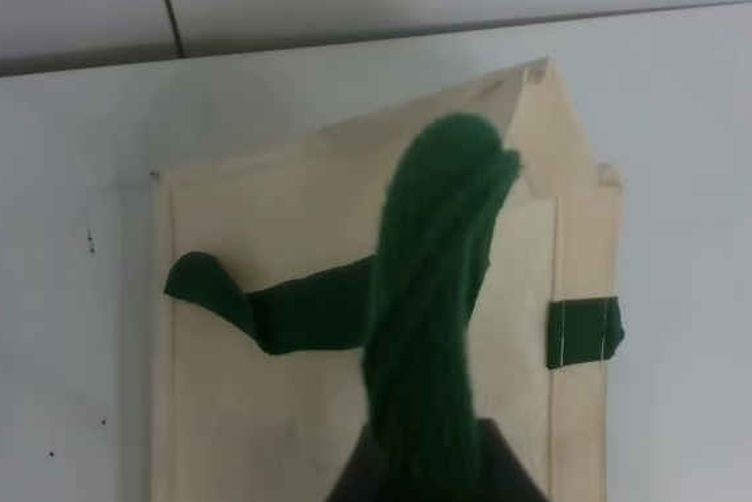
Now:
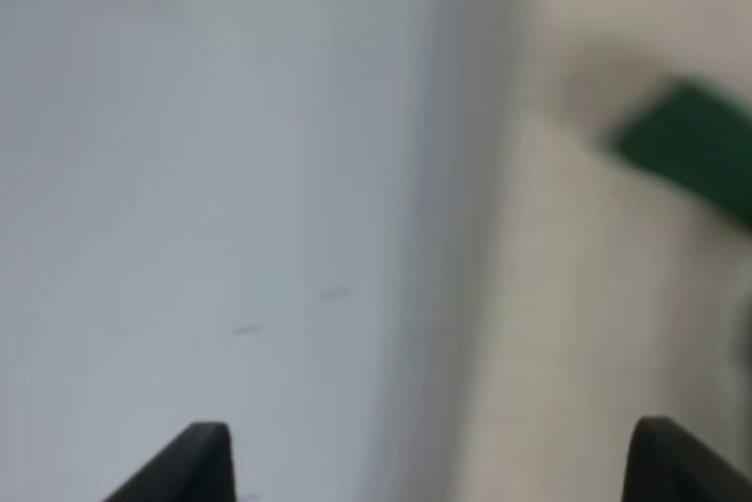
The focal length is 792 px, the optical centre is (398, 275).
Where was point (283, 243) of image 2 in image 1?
[105, 385]
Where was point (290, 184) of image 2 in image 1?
[108, 352]
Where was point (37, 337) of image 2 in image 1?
out of view
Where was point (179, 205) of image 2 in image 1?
[44, 372]
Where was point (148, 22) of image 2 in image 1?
[27, 280]
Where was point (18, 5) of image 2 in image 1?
out of view
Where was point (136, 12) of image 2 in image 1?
[20, 275]
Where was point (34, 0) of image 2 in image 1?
out of view
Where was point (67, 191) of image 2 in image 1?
out of view
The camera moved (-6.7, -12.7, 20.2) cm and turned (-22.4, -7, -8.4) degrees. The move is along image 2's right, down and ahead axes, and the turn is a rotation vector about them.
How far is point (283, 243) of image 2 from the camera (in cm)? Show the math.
Match in image 1: (105, 385)
Lens distortion: small
Without the rotation = (105, 385) rotated by (22.4, 7, 8.4) degrees = (214, 35)
Disparity in y = 35 − 243 = -208 px
Pixels from centre = 35 − 275 = -240 px
Depth = (focal length × move down − pixels from centre × move ahead) ÷ disparity = (792 × (-12.7) − (-240) × 20.2) ÷ (-208) = (-10058.4 − (-4848)) ÷ (-208) = -5210.4 ÷ (-208) = 25.0 cm
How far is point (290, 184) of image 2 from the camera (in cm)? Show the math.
Match in image 1: (108, 352)
Lens distortion: small
Without the rotation = (108, 352) rotated by (22.4, 7, 8.4) degrees = (218, 1)
Disparity in y = 1 − 184 = -183 px
Pixels from centre = 1 − 275 = -274 px
Depth = (focal length × move down − pixels from centre × move ahead) ÷ disparity = (792 × (-12.7) − (-274) × 20.2) ÷ (-183) = (-10058.4 − (-5534.8)) ÷ (-183) = -4523.6 ÷ (-183) = 24.7 cm
